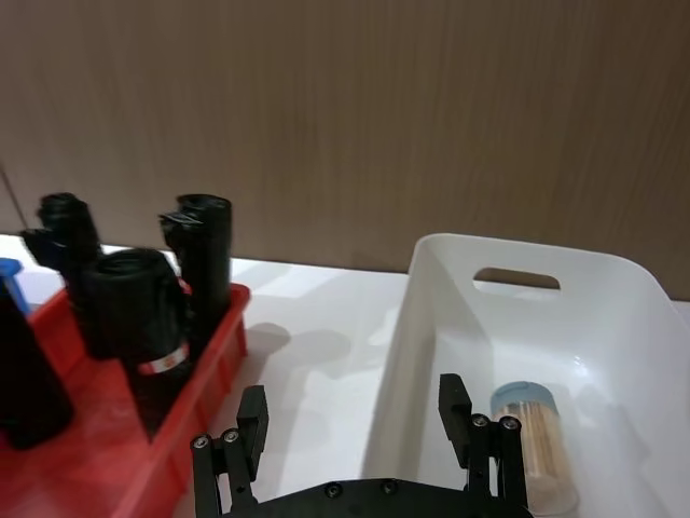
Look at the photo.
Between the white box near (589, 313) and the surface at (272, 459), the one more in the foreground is the surface at (272, 459).
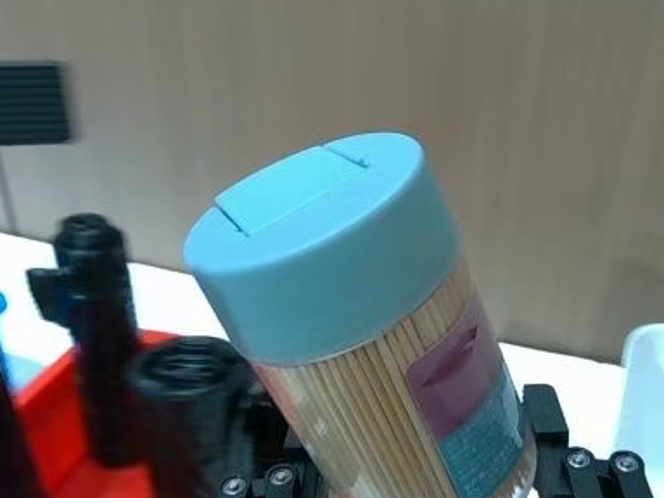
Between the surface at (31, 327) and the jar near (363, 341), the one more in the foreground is the jar near (363, 341).
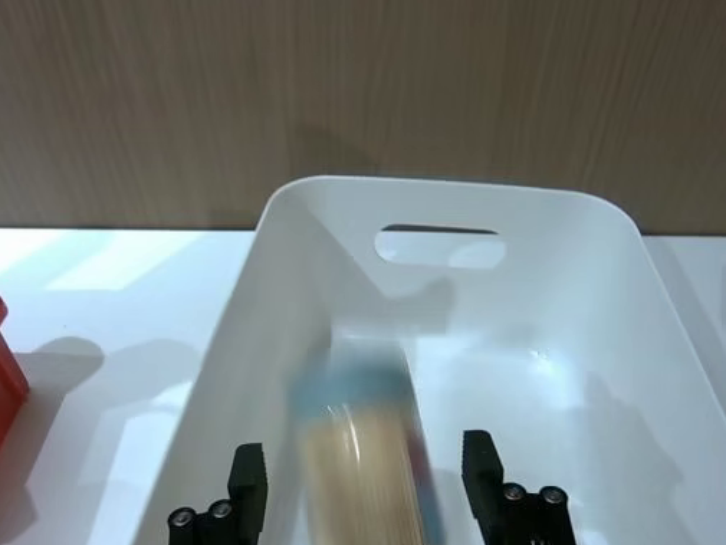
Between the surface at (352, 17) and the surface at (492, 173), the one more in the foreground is the surface at (352, 17).
